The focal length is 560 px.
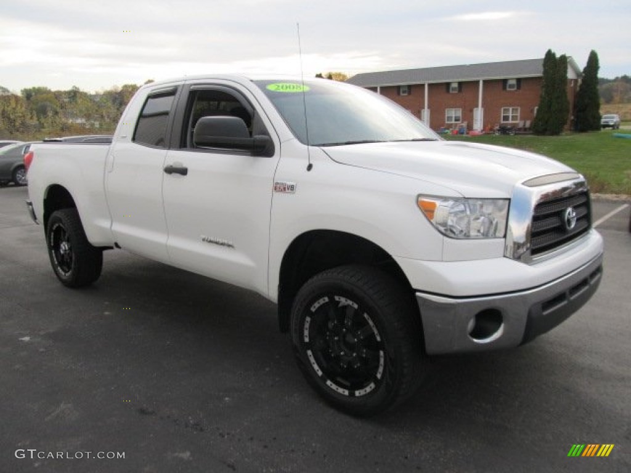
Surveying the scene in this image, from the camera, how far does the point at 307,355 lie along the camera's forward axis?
3.36 m

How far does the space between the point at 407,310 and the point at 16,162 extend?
63.5 ft

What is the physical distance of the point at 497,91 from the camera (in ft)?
175

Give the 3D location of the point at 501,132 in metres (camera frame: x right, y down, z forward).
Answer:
(16.98, -9.49, 51.09)

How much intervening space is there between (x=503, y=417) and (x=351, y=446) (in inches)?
36.3

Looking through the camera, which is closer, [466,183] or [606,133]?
[466,183]

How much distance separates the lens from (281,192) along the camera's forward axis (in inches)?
134

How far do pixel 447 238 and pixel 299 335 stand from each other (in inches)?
44.7

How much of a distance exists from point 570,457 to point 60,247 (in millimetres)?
5140

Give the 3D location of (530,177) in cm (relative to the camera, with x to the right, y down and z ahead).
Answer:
(116, -32, 300)

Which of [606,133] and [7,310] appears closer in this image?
[7,310]

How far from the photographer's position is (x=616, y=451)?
9.32 ft

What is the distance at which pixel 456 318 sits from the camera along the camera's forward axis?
8.86 feet

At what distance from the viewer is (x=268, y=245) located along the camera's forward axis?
353 cm

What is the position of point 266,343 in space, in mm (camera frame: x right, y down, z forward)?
(-381, 836, 4348)

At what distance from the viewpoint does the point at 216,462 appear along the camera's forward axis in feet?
9.19

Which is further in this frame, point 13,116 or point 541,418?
point 13,116

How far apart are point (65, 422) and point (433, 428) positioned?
2.09m

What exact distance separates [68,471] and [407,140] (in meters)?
2.86

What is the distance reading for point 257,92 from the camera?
3.81 metres

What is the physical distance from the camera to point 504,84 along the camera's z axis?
5281cm

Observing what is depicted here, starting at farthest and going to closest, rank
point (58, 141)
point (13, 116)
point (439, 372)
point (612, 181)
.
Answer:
point (13, 116) > point (612, 181) > point (58, 141) > point (439, 372)

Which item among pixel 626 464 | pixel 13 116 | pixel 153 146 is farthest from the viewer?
pixel 13 116
